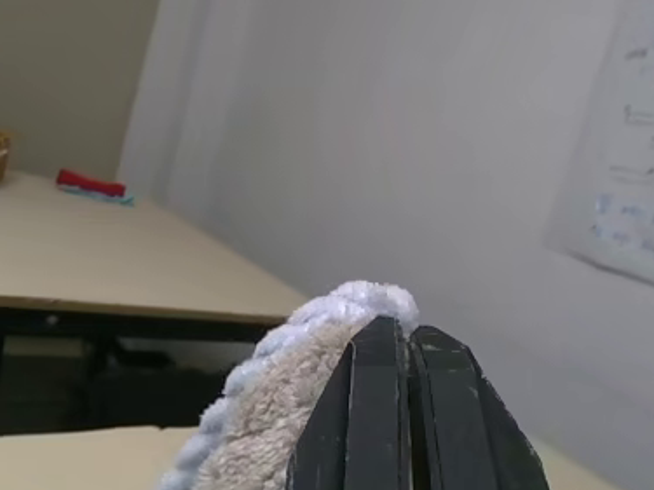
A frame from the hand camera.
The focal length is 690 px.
[request] the depth at point x=7, y=326? Tell me briefly.
[reply] Its depth is about 3.4 ft.
[request] Can you tell how far point x=548, y=319 is from the camera? Tell me briefly.
[reply] Roughly 4.2 ft from the viewpoint.
[request] Give me the range from the camera to point x=625, y=286. Tell me briefly.
[reply] About 3.8 ft from the camera.
[request] How far back from the lens is point x=419, y=224? Tell me briefly.
[reply] Roughly 5.1 ft from the viewpoint.
